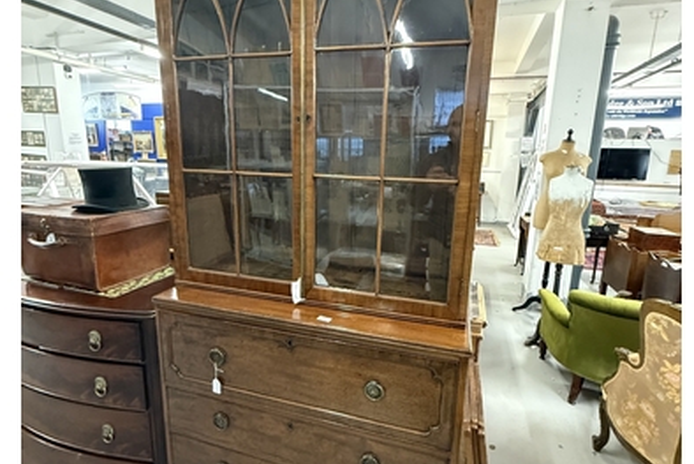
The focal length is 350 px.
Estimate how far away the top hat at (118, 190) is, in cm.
138.1
